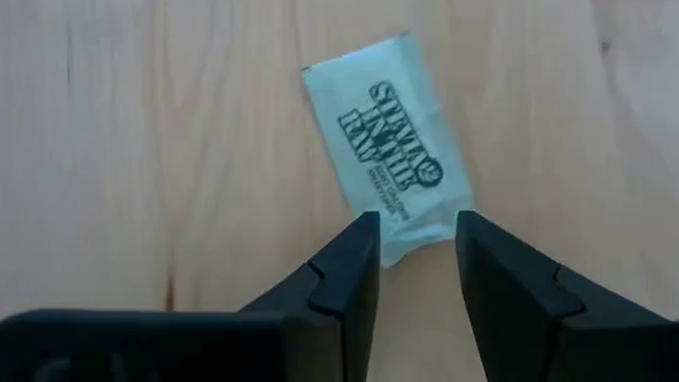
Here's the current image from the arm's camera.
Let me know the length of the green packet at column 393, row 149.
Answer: Roughly 0.060 m at its longest.
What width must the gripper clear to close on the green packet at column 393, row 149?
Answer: It measures about 0.036 m.
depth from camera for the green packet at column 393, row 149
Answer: It's 0.120 m away.
